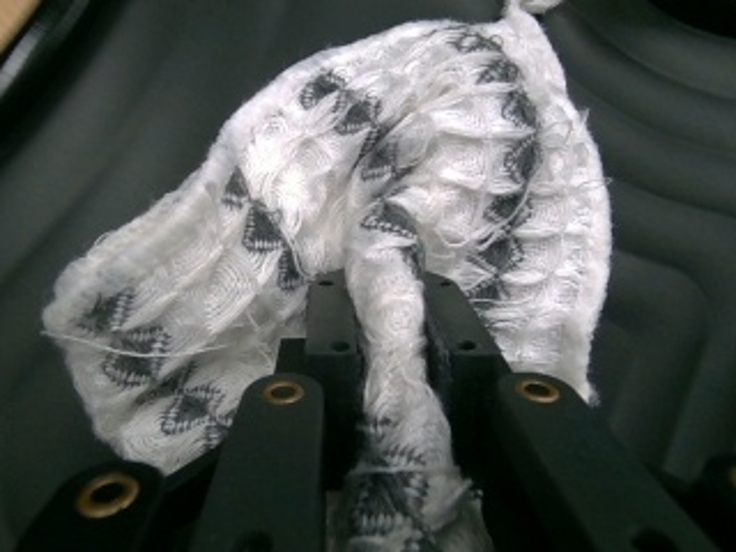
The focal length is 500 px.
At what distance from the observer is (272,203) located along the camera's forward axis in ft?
0.371

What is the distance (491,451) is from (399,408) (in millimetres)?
15

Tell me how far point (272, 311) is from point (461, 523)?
0.058m

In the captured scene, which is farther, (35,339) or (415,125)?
(35,339)

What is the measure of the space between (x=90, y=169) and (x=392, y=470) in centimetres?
24.4

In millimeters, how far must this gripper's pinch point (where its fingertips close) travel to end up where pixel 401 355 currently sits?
28

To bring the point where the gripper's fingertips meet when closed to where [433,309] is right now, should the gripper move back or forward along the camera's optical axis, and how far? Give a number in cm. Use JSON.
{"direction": "back", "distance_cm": 2.2}

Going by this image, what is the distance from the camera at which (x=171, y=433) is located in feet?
0.335

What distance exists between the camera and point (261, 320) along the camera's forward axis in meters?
0.111

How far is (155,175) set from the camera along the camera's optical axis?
0.253 metres

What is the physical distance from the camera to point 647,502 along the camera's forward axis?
0.173 feet

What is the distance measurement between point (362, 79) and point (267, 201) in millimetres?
41

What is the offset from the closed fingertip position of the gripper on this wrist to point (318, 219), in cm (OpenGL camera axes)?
(-1.4, 2.0, -0.6)

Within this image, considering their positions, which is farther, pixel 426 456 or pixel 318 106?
pixel 318 106

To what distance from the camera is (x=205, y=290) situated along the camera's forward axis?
10.8cm

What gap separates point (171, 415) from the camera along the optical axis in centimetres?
10.5

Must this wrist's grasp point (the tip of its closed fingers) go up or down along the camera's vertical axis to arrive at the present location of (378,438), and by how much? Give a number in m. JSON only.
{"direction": "down", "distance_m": 0.019}

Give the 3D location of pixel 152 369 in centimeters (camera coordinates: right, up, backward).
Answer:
(-4.6, -2.0, -10.4)

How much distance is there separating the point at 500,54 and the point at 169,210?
0.094m

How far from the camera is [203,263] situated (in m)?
0.108

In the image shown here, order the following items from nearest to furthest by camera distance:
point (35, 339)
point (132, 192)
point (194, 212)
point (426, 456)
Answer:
point (426, 456) → point (194, 212) → point (35, 339) → point (132, 192)

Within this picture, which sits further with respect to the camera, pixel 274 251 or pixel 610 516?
pixel 274 251

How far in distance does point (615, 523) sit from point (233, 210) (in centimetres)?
9.3

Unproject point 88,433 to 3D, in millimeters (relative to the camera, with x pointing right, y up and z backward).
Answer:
(-118, -67, -203)

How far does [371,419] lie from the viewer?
0.262ft

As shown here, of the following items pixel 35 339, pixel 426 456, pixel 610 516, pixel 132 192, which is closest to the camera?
pixel 610 516

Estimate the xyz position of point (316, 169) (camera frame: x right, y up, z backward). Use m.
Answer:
(-0.013, 0.026, -0.119)
